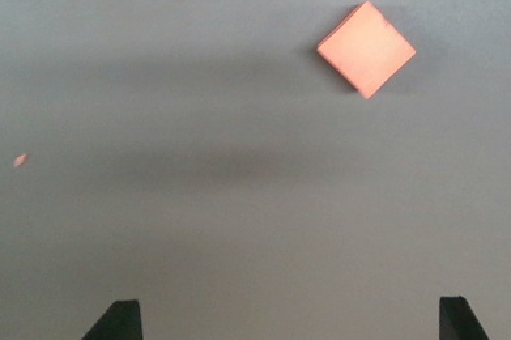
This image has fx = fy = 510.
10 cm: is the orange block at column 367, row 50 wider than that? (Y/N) N.
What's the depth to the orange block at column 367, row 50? 45.0 cm.
